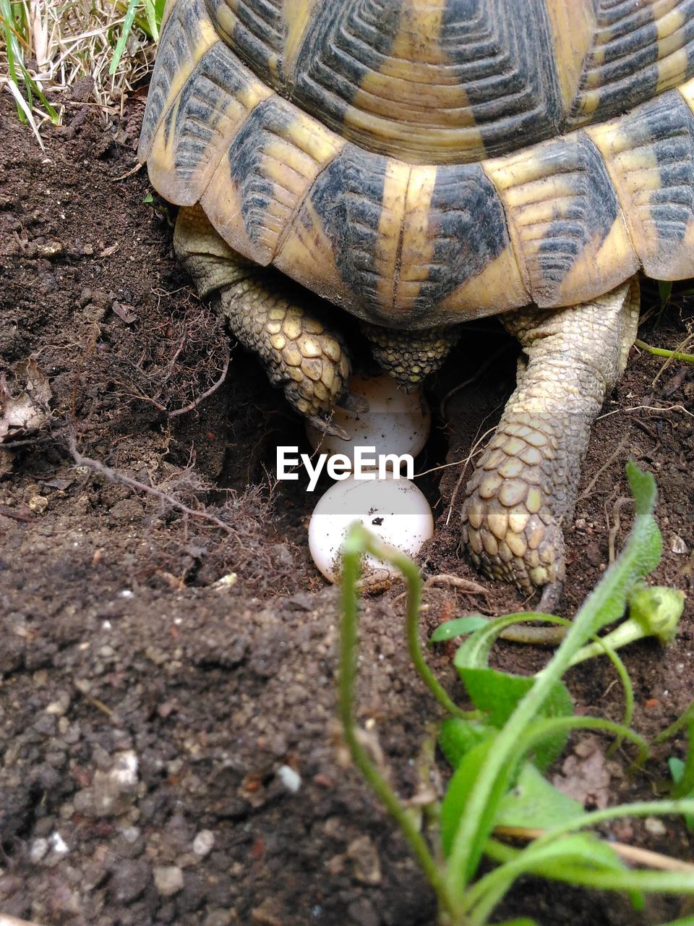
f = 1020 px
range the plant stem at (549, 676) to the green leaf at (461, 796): 1.0 inches
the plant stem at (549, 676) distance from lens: 7.1 inches
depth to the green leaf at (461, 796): 7.0 inches
